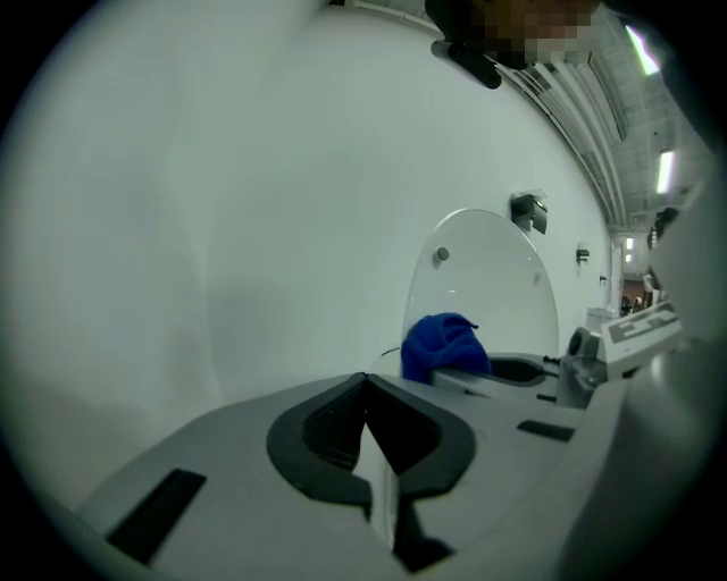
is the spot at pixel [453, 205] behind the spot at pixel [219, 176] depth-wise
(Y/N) Y
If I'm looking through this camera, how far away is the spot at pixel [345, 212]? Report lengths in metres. Around 0.427 meters.
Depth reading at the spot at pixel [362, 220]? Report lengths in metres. Looks like 0.439 meters.
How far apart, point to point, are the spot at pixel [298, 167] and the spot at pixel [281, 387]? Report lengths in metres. Straight line: 0.618 meters.
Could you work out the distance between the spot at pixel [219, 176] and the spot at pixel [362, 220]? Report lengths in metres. Straight line: 0.425 meters.
